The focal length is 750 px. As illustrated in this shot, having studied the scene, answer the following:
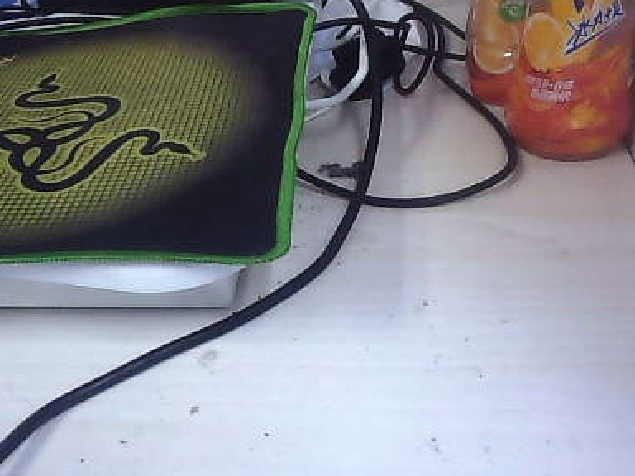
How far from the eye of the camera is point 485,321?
1.099 feet

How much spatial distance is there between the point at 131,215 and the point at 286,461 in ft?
0.378

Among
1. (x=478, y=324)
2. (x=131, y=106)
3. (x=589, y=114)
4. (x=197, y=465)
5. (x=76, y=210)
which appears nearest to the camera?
(x=197, y=465)

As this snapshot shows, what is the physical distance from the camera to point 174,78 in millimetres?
399

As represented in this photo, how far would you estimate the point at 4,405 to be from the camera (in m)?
0.308

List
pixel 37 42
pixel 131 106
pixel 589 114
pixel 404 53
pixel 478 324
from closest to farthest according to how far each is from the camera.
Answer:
pixel 478 324 < pixel 131 106 < pixel 589 114 < pixel 37 42 < pixel 404 53

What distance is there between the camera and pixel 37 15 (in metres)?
0.494

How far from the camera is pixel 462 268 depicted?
0.366 m

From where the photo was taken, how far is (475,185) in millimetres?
415

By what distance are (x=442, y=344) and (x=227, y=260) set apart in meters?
0.106

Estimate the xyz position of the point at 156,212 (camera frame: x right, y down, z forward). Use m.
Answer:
(-0.066, -0.011, 0.302)

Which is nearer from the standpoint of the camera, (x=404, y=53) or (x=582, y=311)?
(x=582, y=311)

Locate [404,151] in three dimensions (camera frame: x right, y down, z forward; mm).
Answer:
(52, -52, 458)

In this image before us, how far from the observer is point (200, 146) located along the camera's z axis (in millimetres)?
342

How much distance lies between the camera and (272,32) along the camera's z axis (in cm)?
43.2

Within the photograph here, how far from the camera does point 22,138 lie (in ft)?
1.189

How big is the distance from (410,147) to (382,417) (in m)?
0.209

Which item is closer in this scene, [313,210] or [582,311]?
[582,311]

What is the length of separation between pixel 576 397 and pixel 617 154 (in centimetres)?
18.7

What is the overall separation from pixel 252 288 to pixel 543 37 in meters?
0.201

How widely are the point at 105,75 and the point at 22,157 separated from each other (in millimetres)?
88

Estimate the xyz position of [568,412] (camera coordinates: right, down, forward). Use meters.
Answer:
(0.094, 0.066, 0.293)

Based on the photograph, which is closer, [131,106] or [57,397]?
[57,397]
